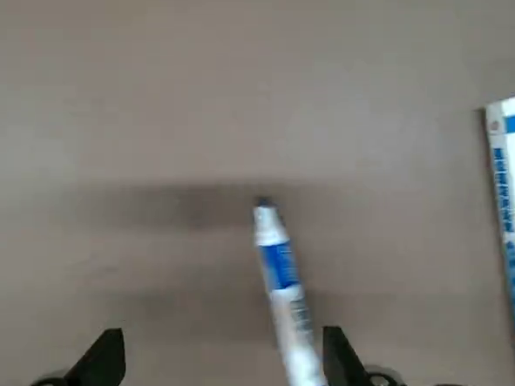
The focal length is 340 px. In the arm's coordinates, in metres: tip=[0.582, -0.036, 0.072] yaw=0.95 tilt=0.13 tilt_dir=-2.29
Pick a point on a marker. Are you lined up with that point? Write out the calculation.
Marker: pixel (287, 301)
Where the gripper would land: (245, 283)
Gap right in the image ≈ 0.027 m
Gap up in the image ≈ -0.009 m
Image right, in the arm's axes = (cos(yaw), sin(yaw)) = (cos(0.95), sin(0.95)) = (0.582, 0.813)
Image up, in the arm's axes = (-sin(yaw), cos(yaw)) = (-0.813, 0.582)
Move = gap right * image right + gap up * image up = 0.027 * (0.582, 0.813) + (-0.009) * (-0.813, 0.582) = (0.023, 0.017) m
Goal = tip + move = (0.582, -0.036) + (0.023, 0.017) = (0.605, -0.019) m
Distance to move = sqrt(0.023^2 + 0.017^2) = 0.029 m
Lined up (within 0.02 m)? 0.029 >= 0.02, so no
